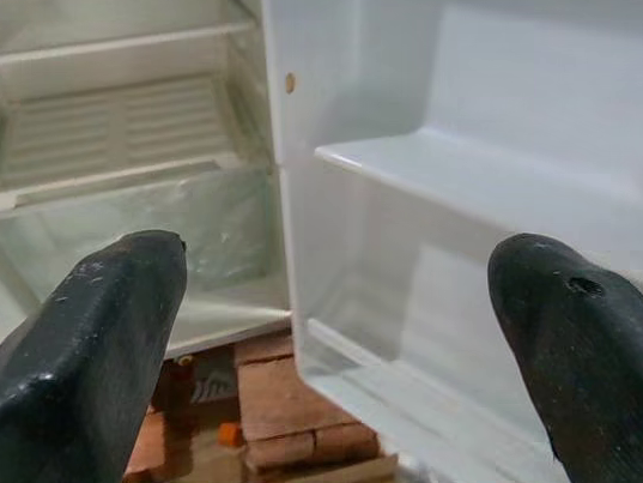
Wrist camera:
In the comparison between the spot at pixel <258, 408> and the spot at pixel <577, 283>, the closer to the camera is the spot at pixel <577, 283>.
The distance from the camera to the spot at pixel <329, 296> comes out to 586 mm.
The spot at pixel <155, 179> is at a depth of 576 mm.
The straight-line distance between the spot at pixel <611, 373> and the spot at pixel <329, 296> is 521 mm.
